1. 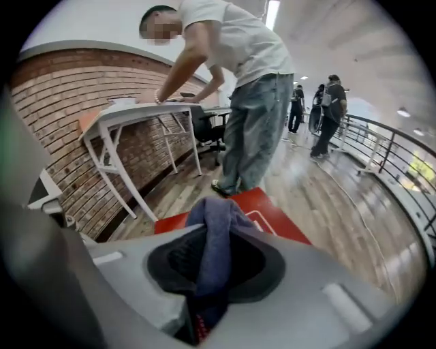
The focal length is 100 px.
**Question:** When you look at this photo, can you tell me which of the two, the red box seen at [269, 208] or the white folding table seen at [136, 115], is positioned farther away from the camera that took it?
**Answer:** The white folding table.

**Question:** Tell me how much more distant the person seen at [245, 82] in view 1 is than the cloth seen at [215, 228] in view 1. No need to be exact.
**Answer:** 26 centimeters.

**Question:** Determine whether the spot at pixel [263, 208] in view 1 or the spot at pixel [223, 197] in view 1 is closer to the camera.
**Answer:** The spot at pixel [263, 208] in view 1.

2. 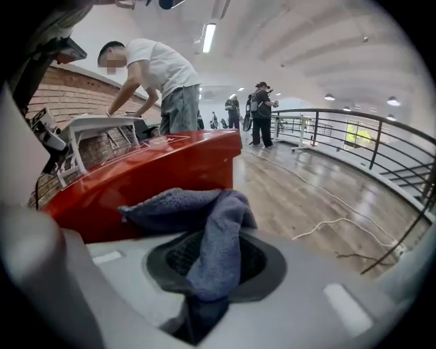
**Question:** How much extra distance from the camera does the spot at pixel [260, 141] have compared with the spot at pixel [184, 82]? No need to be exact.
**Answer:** 190 centimeters.

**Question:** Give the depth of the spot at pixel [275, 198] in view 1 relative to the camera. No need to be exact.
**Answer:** 83 centimeters.

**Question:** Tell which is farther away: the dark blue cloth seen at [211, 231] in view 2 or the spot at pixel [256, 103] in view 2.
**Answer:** The spot at pixel [256, 103] in view 2.

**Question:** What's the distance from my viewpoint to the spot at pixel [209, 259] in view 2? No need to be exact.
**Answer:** 7 centimeters.

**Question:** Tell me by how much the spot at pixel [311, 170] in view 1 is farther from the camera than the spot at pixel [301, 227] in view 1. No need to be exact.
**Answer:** 55 centimeters.

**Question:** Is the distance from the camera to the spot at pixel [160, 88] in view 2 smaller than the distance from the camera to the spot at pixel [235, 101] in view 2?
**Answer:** Yes.

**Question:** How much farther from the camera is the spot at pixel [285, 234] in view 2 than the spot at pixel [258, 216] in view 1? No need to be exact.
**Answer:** 35 centimeters.

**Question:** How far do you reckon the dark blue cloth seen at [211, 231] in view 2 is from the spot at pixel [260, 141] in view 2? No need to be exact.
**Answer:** 268 centimeters.

